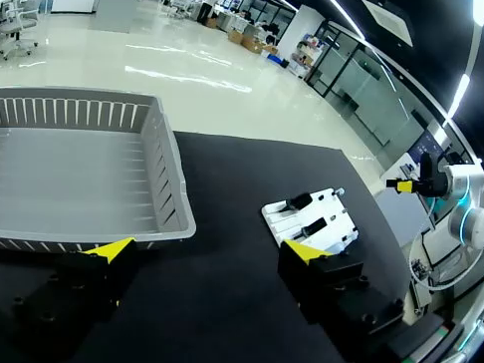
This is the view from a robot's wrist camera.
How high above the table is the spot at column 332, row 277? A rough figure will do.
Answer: Relative to the table, the height of the spot at column 332, row 277 is 8 inches.
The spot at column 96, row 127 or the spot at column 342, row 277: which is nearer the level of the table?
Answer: Of the spot at column 96, row 127 and the spot at column 342, row 277, the spot at column 96, row 127 is lower.
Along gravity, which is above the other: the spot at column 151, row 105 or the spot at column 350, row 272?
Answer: The one that's higher is the spot at column 350, row 272.
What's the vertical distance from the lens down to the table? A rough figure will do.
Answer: The camera is 10 inches above the table.
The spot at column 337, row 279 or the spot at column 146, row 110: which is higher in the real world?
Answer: The one that's higher is the spot at column 337, row 279.
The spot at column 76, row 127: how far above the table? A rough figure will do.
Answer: Measured up from the table, the spot at column 76, row 127 is at 0 inches.
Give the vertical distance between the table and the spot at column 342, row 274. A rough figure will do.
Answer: Relative to the table, the height of the spot at column 342, row 274 is 8 inches.
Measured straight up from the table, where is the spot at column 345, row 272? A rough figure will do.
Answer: Relative to the table, the height of the spot at column 345, row 272 is 8 inches.
